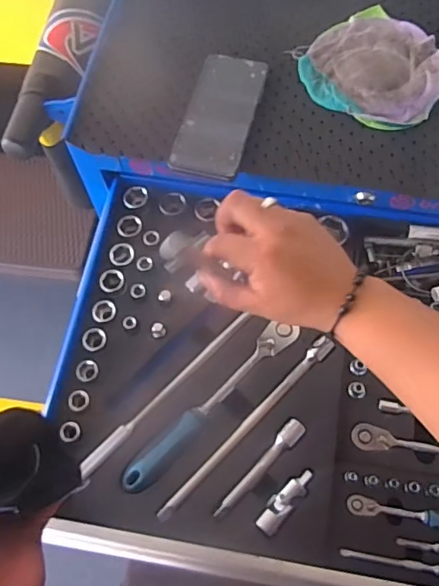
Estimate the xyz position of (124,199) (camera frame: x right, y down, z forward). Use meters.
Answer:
(-0.113, -0.111, 0.620)

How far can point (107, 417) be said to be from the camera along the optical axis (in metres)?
0.532

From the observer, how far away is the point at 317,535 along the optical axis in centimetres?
48.2

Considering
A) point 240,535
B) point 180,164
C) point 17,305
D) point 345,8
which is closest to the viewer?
point 240,535

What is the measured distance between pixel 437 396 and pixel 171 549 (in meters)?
0.264

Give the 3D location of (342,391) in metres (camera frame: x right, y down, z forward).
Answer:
(0.127, 0.103, 0.535)

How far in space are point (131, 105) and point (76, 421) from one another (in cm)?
35.2

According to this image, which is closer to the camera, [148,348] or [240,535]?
[240,535]

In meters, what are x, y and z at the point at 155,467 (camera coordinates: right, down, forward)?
(-0.063, 0.172, 0.512)

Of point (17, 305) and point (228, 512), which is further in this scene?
point (17, 305)

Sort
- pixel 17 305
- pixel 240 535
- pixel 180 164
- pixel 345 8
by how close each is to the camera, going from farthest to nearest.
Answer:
pixel 17 305 > pixel 345 8 > pixel 180 164 > pixel 240 535

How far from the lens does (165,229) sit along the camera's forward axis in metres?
0.624

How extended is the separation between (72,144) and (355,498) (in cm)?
46.9

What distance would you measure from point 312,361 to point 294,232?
0.194 meters

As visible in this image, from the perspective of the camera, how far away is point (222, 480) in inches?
19.89

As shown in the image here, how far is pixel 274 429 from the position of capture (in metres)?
0.521

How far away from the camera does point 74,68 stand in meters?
0.658

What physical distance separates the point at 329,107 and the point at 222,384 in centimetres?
32.7

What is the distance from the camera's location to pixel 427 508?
1.587ft

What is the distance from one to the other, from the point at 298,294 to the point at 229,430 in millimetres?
193

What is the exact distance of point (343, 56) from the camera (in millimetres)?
588

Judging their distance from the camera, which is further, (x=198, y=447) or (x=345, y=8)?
(x=345, y=8)

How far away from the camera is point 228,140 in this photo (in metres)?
0.553
